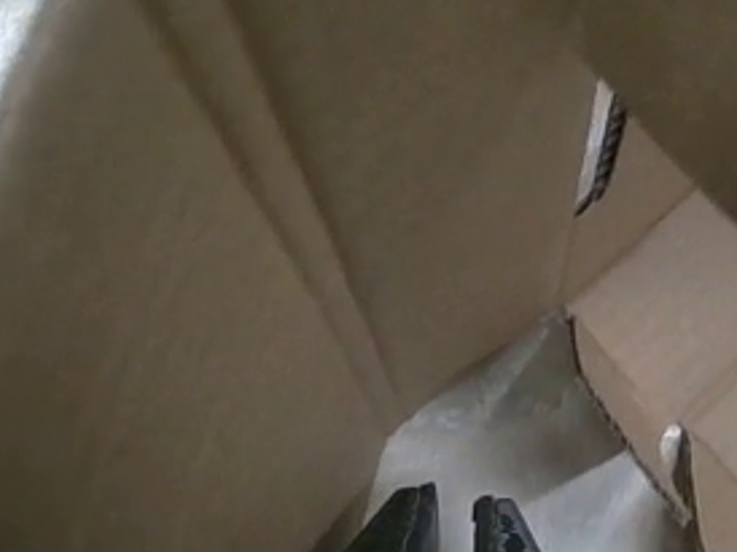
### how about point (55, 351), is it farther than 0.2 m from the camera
no

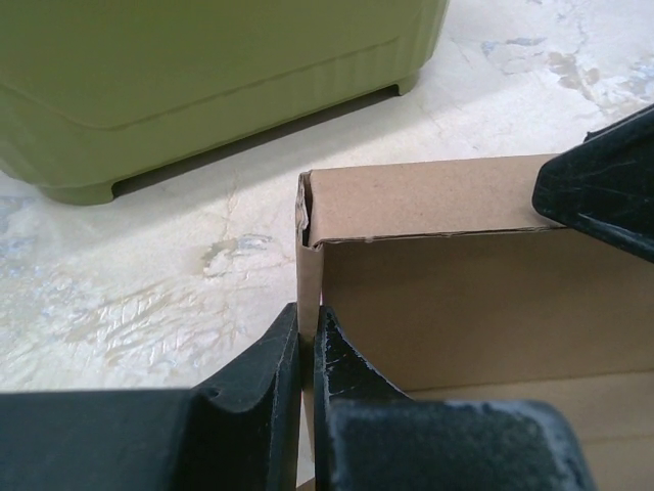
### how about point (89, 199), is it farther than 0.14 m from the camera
yes

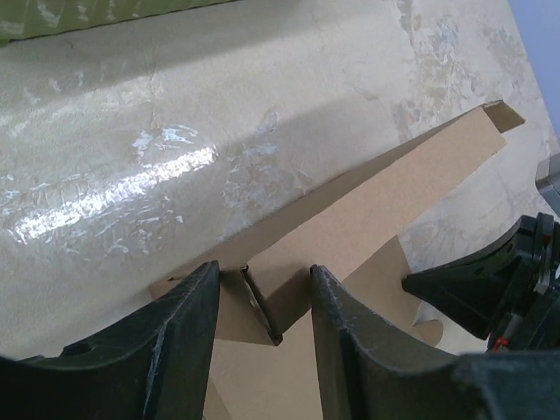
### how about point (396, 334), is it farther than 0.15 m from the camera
no

